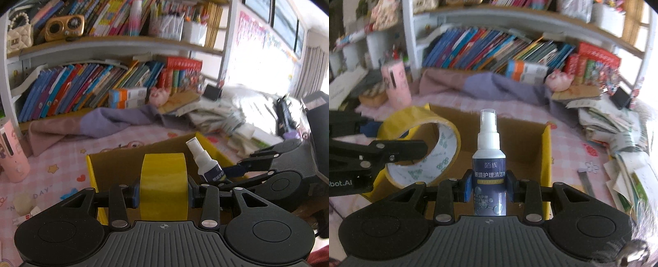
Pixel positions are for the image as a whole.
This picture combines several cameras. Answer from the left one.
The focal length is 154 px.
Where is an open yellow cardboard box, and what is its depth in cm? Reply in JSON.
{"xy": [91, 174], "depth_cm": 20.4}
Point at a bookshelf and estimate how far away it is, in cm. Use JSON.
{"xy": [99, 88], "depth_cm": 54.5}
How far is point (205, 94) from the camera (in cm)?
68.8
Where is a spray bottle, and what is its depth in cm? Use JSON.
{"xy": [205, 162], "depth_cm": 20.1}
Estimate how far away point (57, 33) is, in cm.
30.0
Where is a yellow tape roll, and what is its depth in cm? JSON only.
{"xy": [164, 184], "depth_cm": 11.4}
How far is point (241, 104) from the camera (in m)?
1.000
